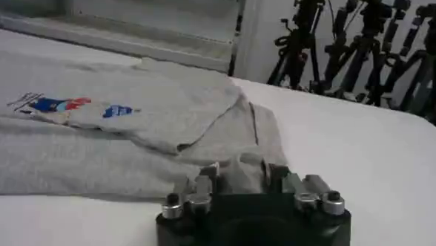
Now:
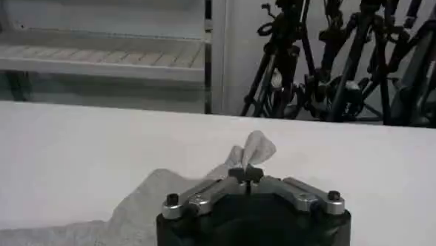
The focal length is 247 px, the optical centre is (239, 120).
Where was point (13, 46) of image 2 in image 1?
[76, 25]
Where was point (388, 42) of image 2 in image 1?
[385, 65]
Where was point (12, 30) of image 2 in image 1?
[72, 14]
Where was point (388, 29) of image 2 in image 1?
[385, 54]
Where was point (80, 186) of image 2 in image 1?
[158, 90]
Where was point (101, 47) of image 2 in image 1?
[144, 35]
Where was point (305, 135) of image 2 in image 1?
[301, 97]
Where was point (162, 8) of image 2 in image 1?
[198, 12]
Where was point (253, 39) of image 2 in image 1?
[270, 49]
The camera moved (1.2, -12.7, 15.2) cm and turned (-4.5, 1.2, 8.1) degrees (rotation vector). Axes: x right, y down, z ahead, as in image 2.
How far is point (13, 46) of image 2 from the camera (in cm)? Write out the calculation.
Same point in image 1: (76, 25)
Lens distortion: small
Corrected for the turn = (76, 25) rotated by (4.5, -1.2, -8.1) degrees = (50, 26)
Shift in x = 50 − 13 = 37 px
Pixels from centre = 50 − 239 = -189 px
Depth = (focal length × move right − pixels from centre × move ahead) ÷ shift = (247 × 1.2 − (-189) × 15.2) ÷ 37 = (296.4 − (-2872.8)) ÷ 37 = 3169.2 ÷ 37 = 85.7 cm
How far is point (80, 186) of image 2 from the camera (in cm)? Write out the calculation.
Same point in image 1: (158, 90)
Lens distortion: small
Corrected for the turn = (158, 90) rotated by (4.5, -1.2, -8.1) degrees = (146, 82)
Shift in y = 82 − 186 = -104 px
Pixels from centre = 82 − 120 = -38 px
Depth = (focal length × move down − pixels from centre × move ahead) ÷ shift = (247 × (-12.7) − (-38) × 15.2) ÷ (-104) = (-3136.9 − (-577.6)) ÷ (-104) = -2559.3 ÷ (-104) = 24.6 cm
